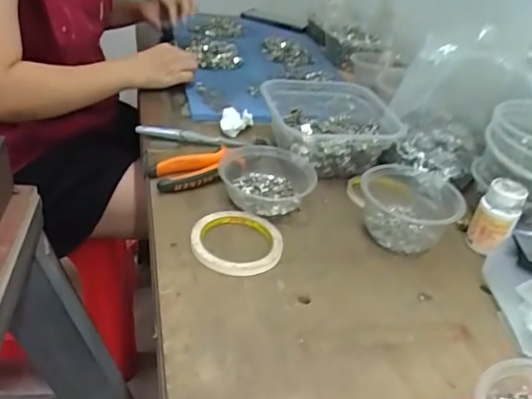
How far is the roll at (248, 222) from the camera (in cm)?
56.2
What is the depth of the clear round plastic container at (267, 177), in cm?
63.8
